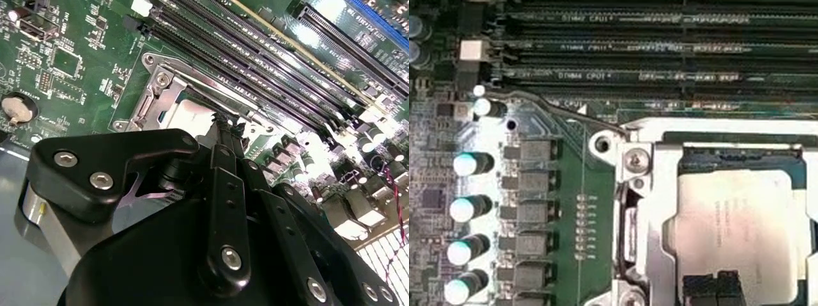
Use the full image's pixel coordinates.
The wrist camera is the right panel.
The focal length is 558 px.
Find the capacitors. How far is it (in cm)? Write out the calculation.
Position in the image: (471, 207)
Opposite edges: (450, 215), (490, 198)
Apparent size = √((490 − 450)² + (215 − 198)²) = 43 px
Real size ≈ 1.4 cm
Distance = focal length × real size ÷ apparent size = 558 × 1.4 ÷ 43 = 18.2 cm
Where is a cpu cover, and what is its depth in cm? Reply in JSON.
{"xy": [644, 228], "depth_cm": 18.0}
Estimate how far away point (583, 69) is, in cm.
19.3
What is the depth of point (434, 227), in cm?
18.9
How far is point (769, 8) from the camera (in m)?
0.194
